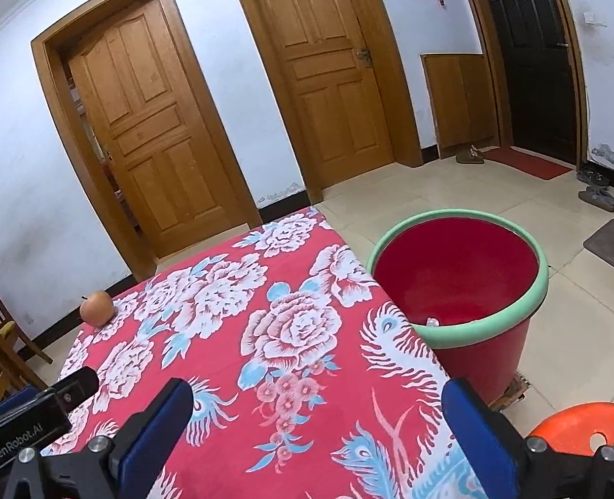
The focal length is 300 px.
Going straight from the surface at [245, 227] to the surface at [63, 205] covers 1.33 m.
The surface at [319, 175] lies at roughly 2.26 m from the camera.
The estimated depth of the surface at [208, 68] from the camera is 1.53 m.
In this image, the depth of the surface at [178, 463] is roughly 0.20 m.
Measured point to point, the surface at [220, 343] and the surface at [178, 463] are 0.15 m apart.
